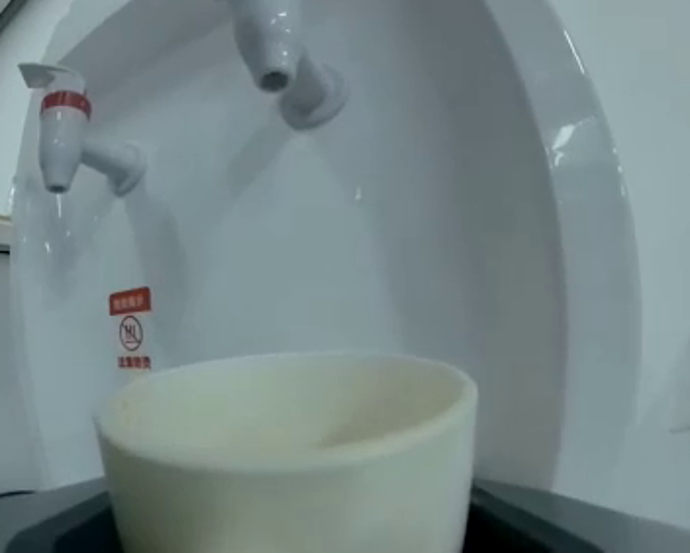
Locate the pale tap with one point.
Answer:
[273, 22]

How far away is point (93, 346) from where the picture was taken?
0.129m

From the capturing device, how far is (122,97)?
146 mm

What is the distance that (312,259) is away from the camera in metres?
0.111

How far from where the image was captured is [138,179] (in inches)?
5.29

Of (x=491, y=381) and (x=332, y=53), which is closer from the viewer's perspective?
(x=491, y=381)

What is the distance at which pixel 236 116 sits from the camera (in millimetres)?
126

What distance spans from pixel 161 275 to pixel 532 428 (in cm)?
16.5

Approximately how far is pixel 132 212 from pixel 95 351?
3.27 inches

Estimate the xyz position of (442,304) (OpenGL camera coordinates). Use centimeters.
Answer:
(3.3, -0.9, -10.0)

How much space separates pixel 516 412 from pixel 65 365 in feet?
0.775

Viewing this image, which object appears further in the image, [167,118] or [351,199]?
[167,118]

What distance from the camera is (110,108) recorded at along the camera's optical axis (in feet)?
0.481

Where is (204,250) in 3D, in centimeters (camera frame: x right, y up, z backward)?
(-6.1, 1.3, -12.1)

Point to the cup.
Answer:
(295, 504)

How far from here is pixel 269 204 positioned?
0.117 meters

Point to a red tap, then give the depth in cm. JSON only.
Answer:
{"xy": [65, 128], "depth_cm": 9.2}

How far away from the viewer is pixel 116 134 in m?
0.143

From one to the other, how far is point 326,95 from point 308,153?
1.07 inches
